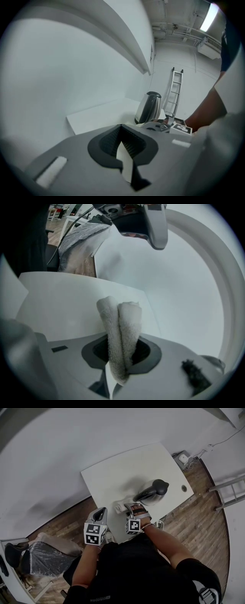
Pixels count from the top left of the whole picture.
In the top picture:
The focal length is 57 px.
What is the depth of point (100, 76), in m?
0.443
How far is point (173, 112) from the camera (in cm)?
180.7
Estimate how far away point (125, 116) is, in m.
0.432
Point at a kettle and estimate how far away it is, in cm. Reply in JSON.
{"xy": [149, 107], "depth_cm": 27.6}
